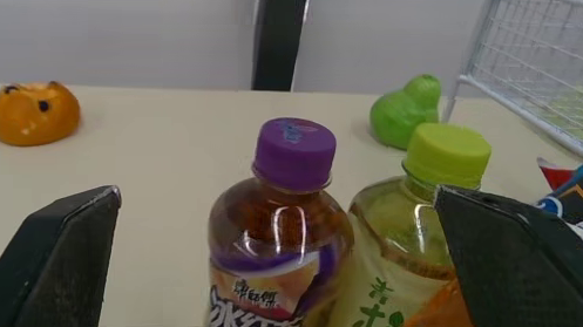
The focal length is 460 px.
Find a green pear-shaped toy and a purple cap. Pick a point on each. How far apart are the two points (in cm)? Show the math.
Green pear-shaped toy: pixel (398, 111), depth ≈ 50.7 cm
Purple cap: pixel (293, 156), depth ≈ 16.3 cm
Offset in the image plane ≈ 16.1 cm
Depth offset = 50.7 − 16.3 = 34.4 cm
Straight-line distance = √(offset in the image plane² + depth offset²) = √(16.1² + 34.4²) = 38.0 cm
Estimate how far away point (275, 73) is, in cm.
78.3
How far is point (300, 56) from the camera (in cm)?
78.3
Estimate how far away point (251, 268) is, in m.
0.173
